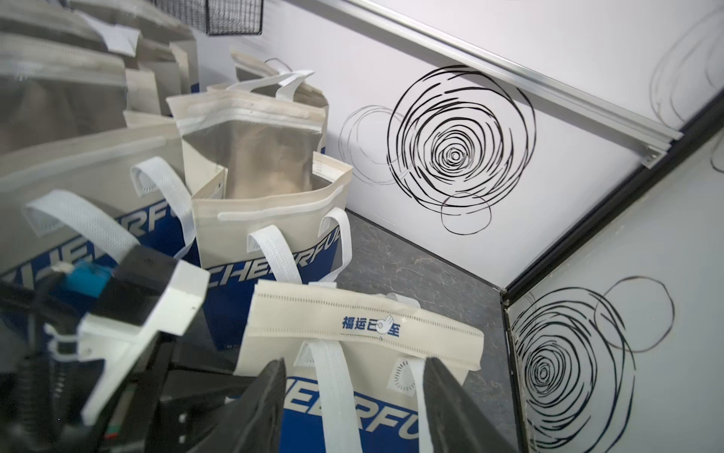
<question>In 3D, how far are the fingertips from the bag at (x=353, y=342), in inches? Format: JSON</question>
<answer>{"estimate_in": 4.2}</answer>
